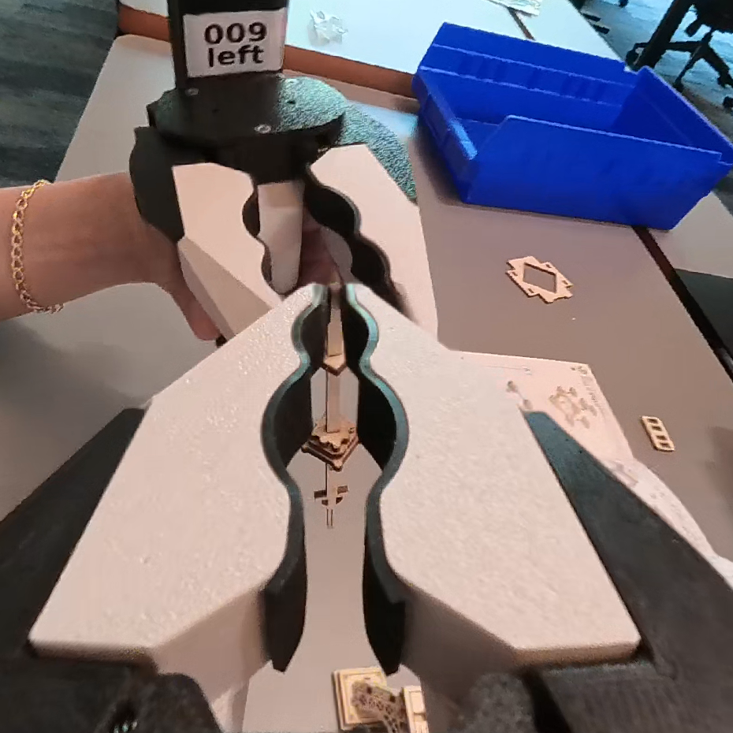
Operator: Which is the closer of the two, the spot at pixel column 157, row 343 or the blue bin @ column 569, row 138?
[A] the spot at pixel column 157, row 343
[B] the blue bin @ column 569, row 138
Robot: [A]
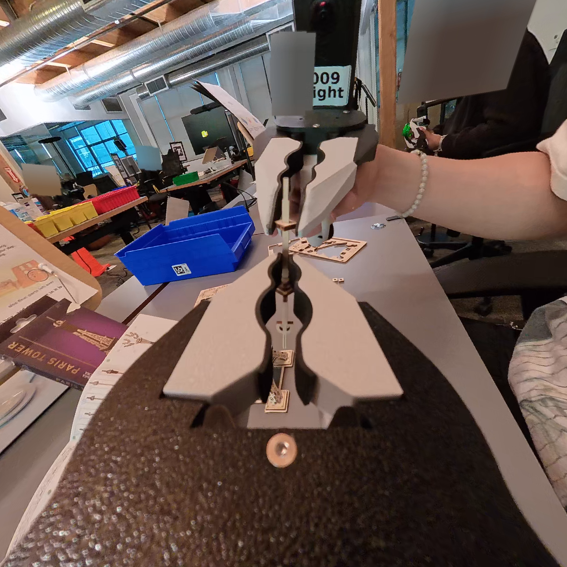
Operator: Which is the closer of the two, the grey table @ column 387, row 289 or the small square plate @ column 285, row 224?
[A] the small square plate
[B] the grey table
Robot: [A]
